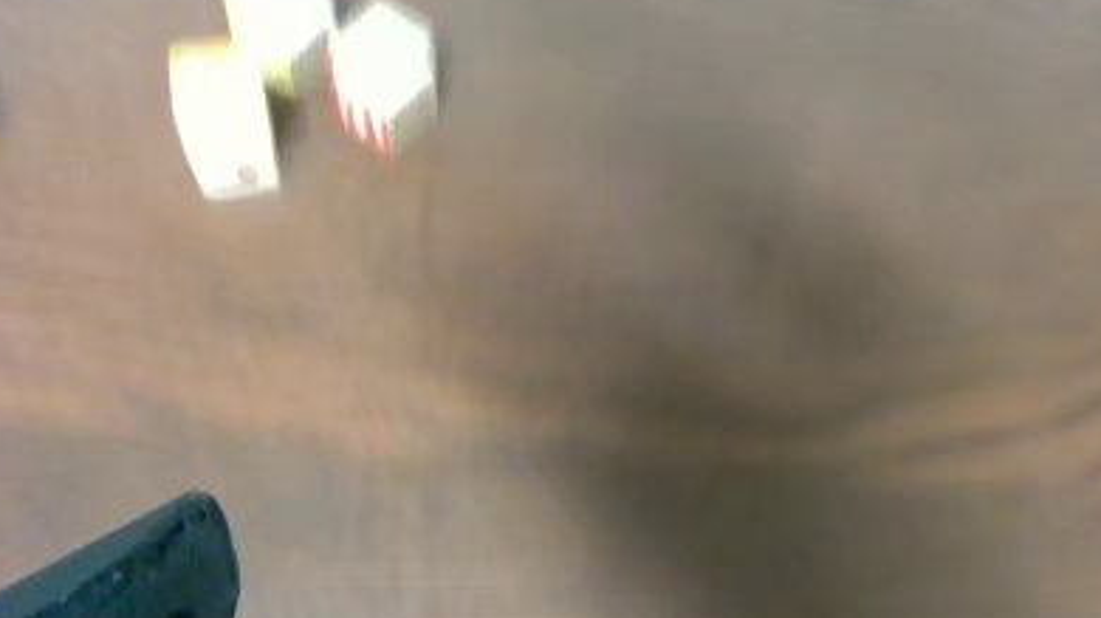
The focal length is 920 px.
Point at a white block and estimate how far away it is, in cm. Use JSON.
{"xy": [215, 83], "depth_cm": 36.2}
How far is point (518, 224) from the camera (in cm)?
38.3
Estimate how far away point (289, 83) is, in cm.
38.7
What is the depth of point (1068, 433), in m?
0.381
